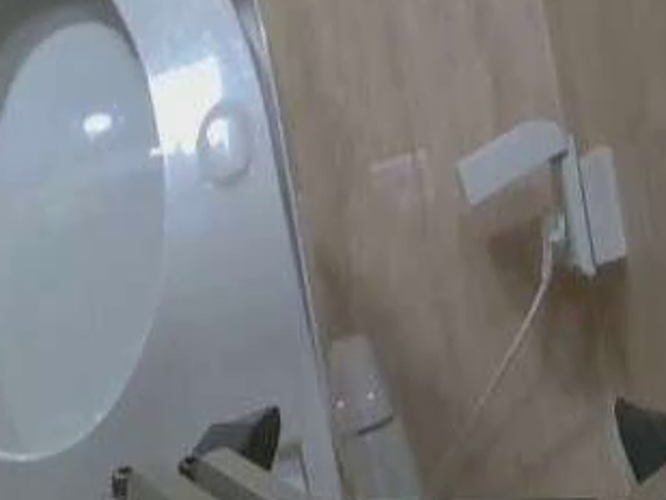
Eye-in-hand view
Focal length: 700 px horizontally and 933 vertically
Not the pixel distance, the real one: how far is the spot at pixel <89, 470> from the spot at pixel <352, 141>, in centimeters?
45.9 cm.
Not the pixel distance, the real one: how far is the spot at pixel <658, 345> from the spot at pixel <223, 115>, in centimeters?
42.2 cm.
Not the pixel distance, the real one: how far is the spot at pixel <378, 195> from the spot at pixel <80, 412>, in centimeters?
42.1 cm.
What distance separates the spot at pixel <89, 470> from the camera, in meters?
0.458 m.
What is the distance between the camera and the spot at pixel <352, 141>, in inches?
32.9 in.
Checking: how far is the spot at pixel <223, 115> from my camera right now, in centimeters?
48.3 cm.
